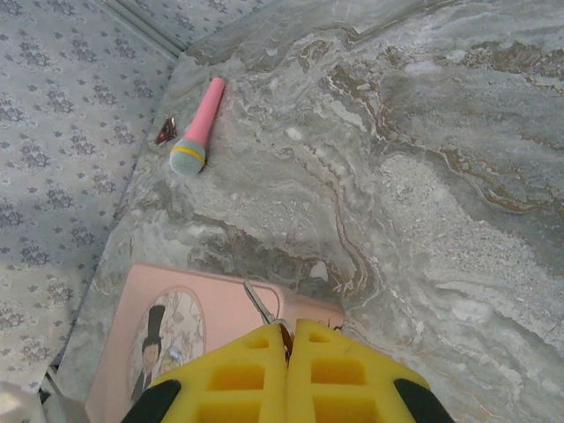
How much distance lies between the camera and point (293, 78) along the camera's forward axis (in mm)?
460

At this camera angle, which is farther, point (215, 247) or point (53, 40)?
point (53, 40)

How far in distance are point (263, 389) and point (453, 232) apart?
24.1cm

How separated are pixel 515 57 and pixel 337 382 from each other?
1.027 feet

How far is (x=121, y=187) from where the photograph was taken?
0.750 metres

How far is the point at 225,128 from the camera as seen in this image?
1.747 ft

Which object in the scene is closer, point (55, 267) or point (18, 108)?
point (18, 108)

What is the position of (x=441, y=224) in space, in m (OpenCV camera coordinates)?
(0.125, 0.010, 0.269)

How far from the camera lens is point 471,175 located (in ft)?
0.874

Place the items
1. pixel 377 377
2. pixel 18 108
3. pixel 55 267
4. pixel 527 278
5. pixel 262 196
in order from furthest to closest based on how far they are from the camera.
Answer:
pixel 55 267 > pixel 18 108 > pixel 262 196 > pixel 527 278 > pixel 377 377

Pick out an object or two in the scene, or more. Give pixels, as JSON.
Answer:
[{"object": "slim key", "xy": [262, 306]}]

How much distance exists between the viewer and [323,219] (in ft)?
1.140

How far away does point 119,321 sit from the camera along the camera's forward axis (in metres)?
0.372

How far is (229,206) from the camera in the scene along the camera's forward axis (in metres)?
0.457

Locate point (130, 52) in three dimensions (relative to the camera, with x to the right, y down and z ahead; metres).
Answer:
(-0.333, -0.349, 0.747)

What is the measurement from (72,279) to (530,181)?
2.505 feet

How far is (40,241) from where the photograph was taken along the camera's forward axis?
64.6 centimetres
